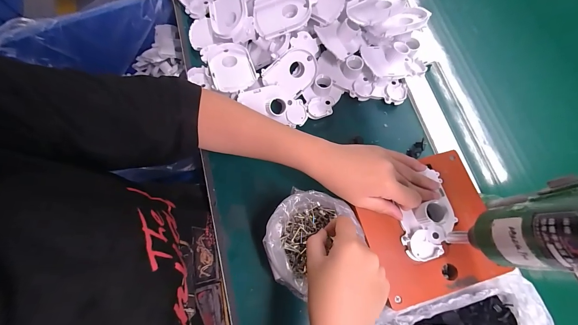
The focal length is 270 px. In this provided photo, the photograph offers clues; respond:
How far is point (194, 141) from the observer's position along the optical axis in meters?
0.362

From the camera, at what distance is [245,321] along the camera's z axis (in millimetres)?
342

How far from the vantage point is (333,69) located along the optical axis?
0.434 m

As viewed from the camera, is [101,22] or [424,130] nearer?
[424,130]

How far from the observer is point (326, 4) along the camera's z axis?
40.6 cm

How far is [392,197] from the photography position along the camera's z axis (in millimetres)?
278

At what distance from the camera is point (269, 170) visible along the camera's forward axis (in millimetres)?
407

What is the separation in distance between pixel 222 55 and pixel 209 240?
280 millimetres

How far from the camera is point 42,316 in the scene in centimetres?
18.0

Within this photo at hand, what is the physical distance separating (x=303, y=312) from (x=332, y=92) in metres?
0.322

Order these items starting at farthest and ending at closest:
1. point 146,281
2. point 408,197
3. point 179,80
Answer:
point 179,80 > point 408,197 > point 146,281

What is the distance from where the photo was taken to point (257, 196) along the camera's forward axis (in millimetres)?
395

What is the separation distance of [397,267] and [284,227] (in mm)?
135

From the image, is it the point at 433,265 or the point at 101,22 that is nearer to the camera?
the point at 433,265

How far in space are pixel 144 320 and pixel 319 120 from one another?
0.328 metres

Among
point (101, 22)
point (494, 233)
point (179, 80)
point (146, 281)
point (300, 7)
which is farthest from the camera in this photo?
point (101, 22)

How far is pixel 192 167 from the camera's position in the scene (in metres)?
0.664

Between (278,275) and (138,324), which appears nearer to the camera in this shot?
(138,324)

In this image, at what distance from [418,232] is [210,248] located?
267 mm

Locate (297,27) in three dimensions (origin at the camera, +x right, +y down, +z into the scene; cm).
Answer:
(1.3, -19.6, 38.4)

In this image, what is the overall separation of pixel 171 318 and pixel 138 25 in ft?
2.340

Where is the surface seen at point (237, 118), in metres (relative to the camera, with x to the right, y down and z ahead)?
(-0.062, -0.053, 0.321)

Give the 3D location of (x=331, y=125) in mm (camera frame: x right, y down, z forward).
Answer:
(68, -59, 420)
